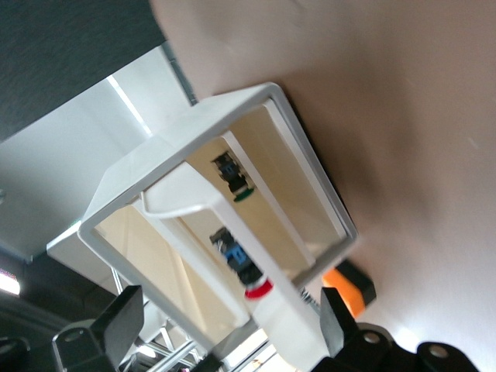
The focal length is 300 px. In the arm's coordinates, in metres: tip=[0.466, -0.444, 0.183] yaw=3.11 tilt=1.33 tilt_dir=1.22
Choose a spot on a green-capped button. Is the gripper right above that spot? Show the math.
Green-capped button: at (242, 196)
Going straight down, the gripper lands at: (458, 115)
Error right in the picture ≈ -0.114 m
Error up in the picture ≈ -0.280 m
Picture right, in the arm's axes = (cos(yaw), sin(yaw)) = (cos(3.11), sin(3.11)) = (-1.000, 0.032)
Picture up, in the arm's axes = (-sin(yaw), cos(yaw)) = (-0.032, -1.000)
Move = error right × picture right + error up × picture up = -0.114 × (-1.000, 0.032) + (-0.280) × (-0.032, -1.000) = (0.123, 0.276) m
Target = tip + move = (0.466, -0.444) + (0.123, 0.276) = (0.589, -0.168) m
Distance to move = √(0.123² + 0.276²) = 0.302 m
Lined up (within 0.02 m)? 0.302 ≥ 0.02, so no
